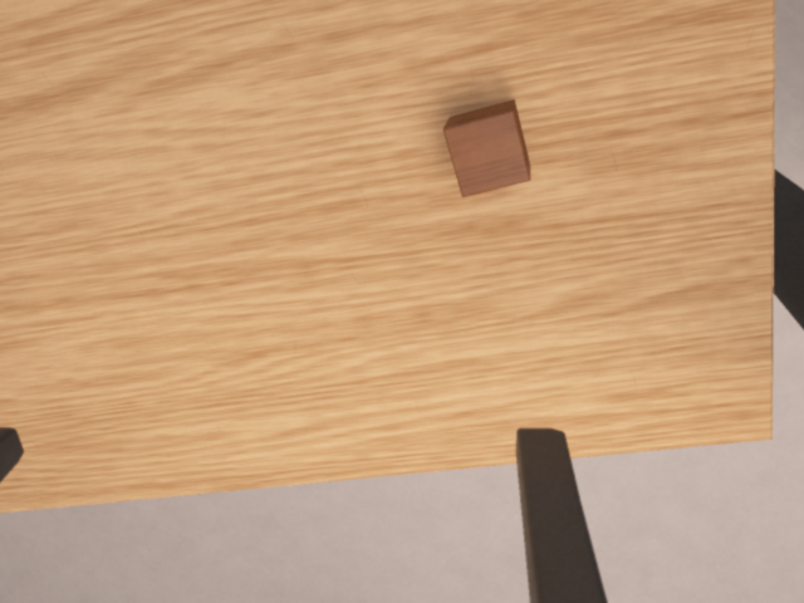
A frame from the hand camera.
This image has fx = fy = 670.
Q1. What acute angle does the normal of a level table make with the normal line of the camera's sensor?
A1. 27°

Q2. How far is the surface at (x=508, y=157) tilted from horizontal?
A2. 0°

